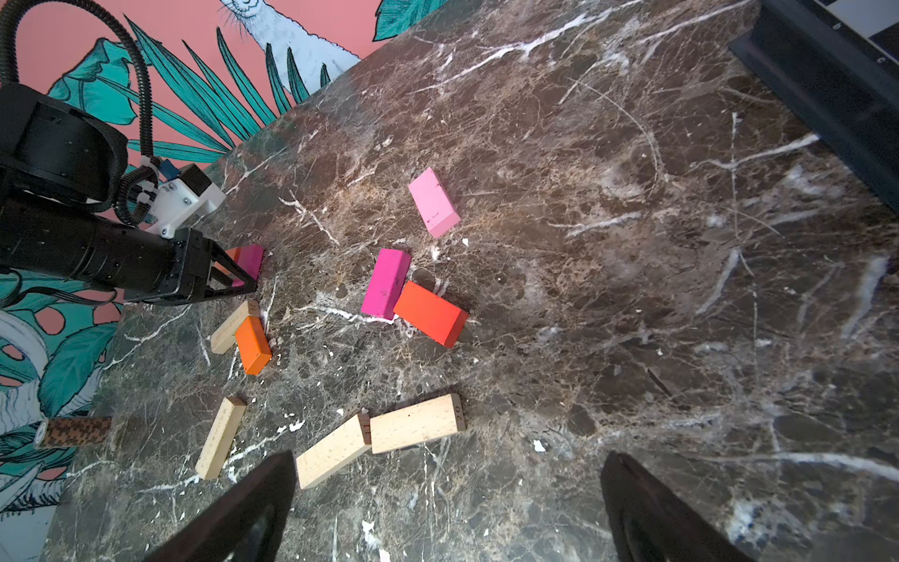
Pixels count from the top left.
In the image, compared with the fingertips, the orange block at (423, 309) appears higher.
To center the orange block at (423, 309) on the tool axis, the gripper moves 2 cm left and 4 cm down.
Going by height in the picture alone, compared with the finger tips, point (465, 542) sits lower.
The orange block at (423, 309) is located 17 cm from the end effector's fingertips.
